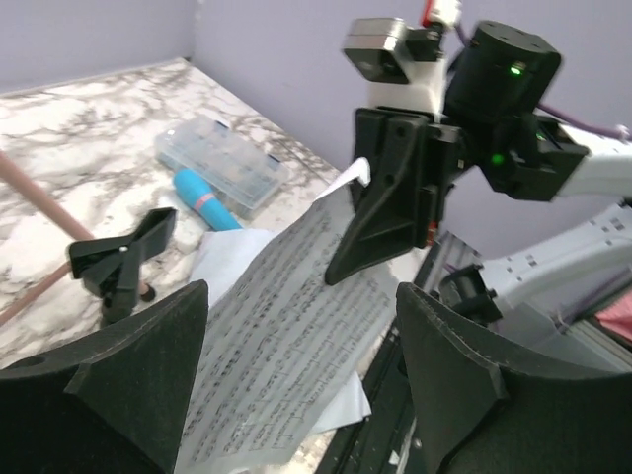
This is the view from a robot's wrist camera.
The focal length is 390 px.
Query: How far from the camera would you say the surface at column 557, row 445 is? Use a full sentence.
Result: As far as I can tell, the surface at column 557, row 445 is 5.5 centimeters from the camera.
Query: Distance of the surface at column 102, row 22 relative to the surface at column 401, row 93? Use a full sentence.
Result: Between the surface at column 401, row 93 and the surface at column 102, row 22, the distance is 69.1 centimeters.
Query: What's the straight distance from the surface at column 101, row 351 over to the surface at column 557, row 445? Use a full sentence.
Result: The distance from the surface at column 101, row 351 to the surface at column 557, row 445 is 8.5 centimeters.
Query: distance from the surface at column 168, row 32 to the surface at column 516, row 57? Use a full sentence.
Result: The Euclidean distance from the surface at column 168, row 32 to the surface at column 516, row 57 measures 81.0 centimeters.
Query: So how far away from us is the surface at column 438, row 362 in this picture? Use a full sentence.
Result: The z-distance from the camera to the surface at column 438, row 362 is 9.7 centimeters.
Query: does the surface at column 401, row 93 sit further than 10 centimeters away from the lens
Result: yes
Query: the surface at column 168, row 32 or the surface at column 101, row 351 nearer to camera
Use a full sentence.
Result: Of the surface at column 168, row 32 and the surface at column 101, row 351, the camera is closer to the surface at column 101, row 351.
